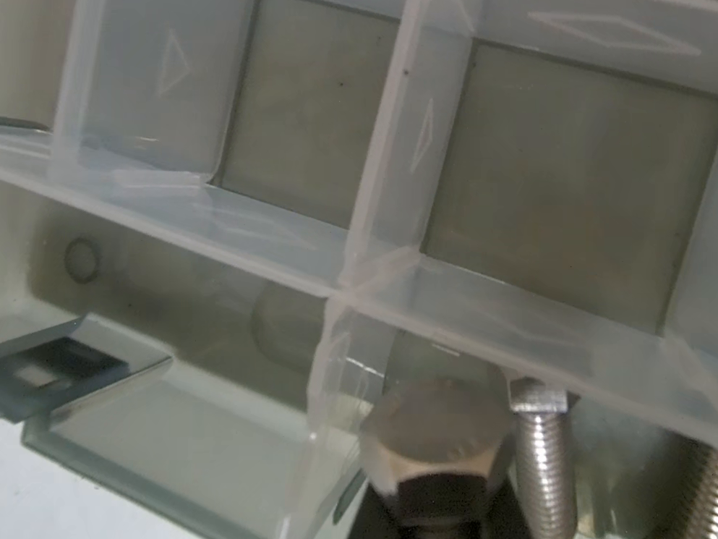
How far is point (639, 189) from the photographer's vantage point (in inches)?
4.72

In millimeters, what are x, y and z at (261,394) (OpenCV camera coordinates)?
(-30, 38, 174)

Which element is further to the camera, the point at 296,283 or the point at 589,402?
the point at 589,402

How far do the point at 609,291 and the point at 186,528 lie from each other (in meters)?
0.12

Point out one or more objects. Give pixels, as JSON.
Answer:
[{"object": "silver hex-head screw", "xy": [435, 442]}]

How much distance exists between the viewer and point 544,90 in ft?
0.41

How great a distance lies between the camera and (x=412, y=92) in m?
0.09

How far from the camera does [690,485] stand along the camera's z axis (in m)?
0.12

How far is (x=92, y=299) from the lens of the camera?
19.5cm

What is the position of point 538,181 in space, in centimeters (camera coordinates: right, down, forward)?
(5.1, -2.3, 13.0)

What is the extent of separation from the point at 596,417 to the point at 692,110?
0.08 meters

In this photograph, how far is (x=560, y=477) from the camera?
0.409ft

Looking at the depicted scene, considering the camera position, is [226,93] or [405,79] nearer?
[405,79]

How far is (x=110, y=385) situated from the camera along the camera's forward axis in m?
0.17

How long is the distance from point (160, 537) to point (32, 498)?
5.8 centimetres

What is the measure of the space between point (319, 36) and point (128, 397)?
11.8cm

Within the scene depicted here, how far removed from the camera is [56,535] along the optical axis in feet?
0.72

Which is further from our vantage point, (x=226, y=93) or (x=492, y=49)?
(x=226, y=93)
